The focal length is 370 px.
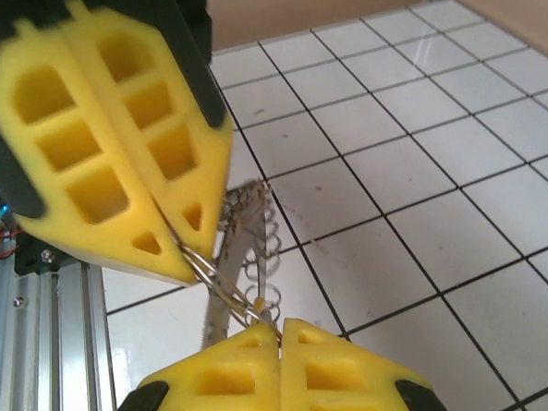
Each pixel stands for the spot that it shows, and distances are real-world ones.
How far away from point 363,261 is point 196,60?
31.2 centimetres

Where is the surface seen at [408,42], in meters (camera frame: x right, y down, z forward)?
(0.229, -0.277, 0.618)

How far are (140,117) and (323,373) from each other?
0.07 m

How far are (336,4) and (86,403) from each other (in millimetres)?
745

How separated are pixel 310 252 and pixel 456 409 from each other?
179 mm

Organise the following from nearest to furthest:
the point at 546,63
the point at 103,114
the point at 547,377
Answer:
the point at 103,114, the point at 547,377, the point at 546,63

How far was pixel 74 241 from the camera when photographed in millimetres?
76

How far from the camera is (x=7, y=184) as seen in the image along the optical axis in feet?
0.24

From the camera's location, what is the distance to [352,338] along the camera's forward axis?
31.9cm

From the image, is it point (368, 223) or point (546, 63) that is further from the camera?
point (546, 63)

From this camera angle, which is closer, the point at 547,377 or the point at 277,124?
the point at 547,377

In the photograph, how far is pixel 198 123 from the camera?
0.09m

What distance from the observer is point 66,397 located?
11.65 inches

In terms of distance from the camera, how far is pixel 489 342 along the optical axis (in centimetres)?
31.2

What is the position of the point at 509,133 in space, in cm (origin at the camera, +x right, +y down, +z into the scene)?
(30.5, -9.3, 47.2)

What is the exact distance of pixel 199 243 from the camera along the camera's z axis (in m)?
0.09

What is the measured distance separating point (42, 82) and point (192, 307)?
0.29 metres

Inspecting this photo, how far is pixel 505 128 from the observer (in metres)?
0.48

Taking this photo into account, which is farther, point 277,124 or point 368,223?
point 277,124

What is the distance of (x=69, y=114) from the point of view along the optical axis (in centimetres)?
7.6

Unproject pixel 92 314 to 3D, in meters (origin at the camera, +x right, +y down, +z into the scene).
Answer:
(-0.171, 0.103, 0.340)

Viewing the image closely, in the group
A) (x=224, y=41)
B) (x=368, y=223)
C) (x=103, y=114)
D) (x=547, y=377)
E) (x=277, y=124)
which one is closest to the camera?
(x=103, y=114)

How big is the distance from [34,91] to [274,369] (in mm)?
75
